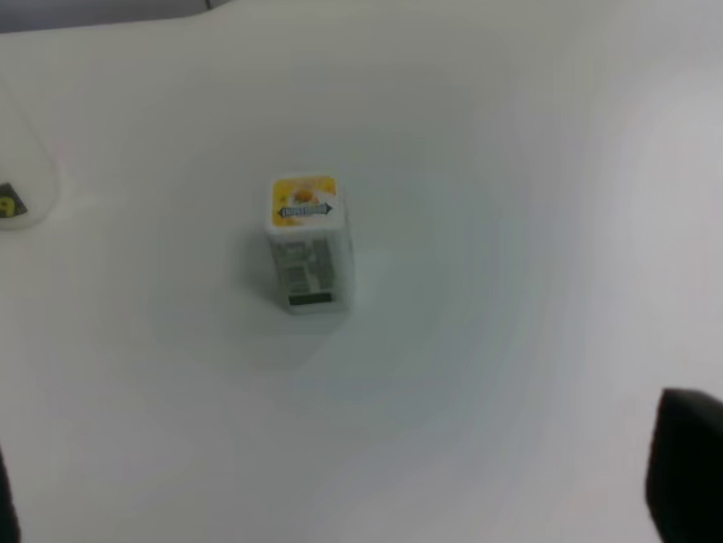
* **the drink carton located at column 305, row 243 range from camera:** 39.1 cm
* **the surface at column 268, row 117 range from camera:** 55.0 cm
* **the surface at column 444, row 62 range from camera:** 57.5 cm
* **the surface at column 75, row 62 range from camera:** 59.9 cm
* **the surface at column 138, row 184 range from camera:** 51.8 cm
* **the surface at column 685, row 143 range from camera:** 51.1 cm
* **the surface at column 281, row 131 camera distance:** 54.1 cm
